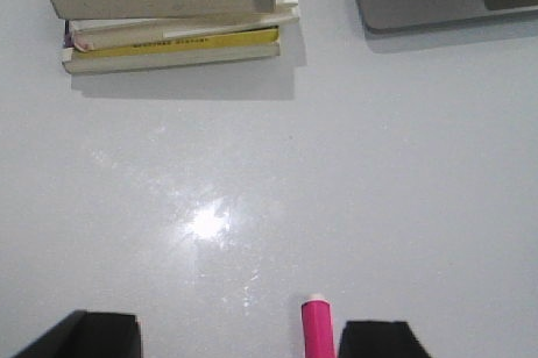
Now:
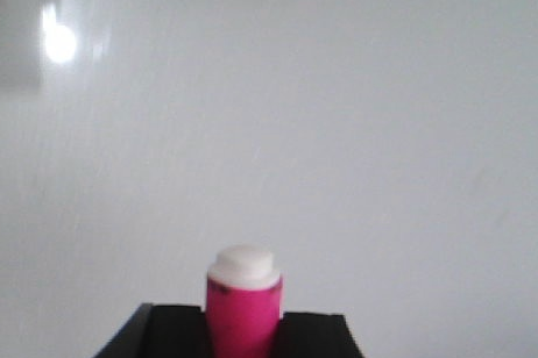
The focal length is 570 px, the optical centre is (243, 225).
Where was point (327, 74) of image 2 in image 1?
[483, 76]
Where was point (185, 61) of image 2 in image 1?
[387, 67]
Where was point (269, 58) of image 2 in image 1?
[442, 66]
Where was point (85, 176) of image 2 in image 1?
[322, 127]
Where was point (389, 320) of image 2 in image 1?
[537, 223]
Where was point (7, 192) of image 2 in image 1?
[275, 134]
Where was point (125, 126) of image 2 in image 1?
[348, 101]
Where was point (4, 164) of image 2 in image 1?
[274, 119]
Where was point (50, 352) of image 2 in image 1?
[296, 223]
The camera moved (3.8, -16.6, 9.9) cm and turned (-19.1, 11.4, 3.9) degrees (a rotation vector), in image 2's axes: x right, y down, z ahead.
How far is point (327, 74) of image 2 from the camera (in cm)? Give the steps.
Match in image 1: (483, 76)
Lens distortion: small
With the camera's turn undone = (483, 76) rotated by (19.1, -11.4, -3.9) degrees = (366, -152)
Disparity in y = -152 - 74 = -226 px
Pixels from centre = -152 - 225 = -377 px
Depth = (focal length * move down - pixels from centre * move ahead) / disparity = (570 * (-16.6) - (-377) * 9.9) / (-226) = (-9462 - (-3732.3)) / (-226) = -5729.7 / (-226) = 25.4 cm
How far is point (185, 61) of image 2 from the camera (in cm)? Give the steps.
Match in image 1: (387, 67)
Lens distortion: small
With the camera's turn undone = (387, 67) rotated by (19.1, -11.4, -3.9) degrees = (264, -167)
Disparity in y = -167 - 61 = -228 px
Pixels from centre = -167 - 225 = -392 px
Depth = (focal length * move down - pixels from centre * move ahead) / disparity = (570 * (-16.6) - (-392) * 9.9) / (-228) = (-9462 - (-3880.8)) / (-228) = -5581.2 / (-228) = 24.5 cm
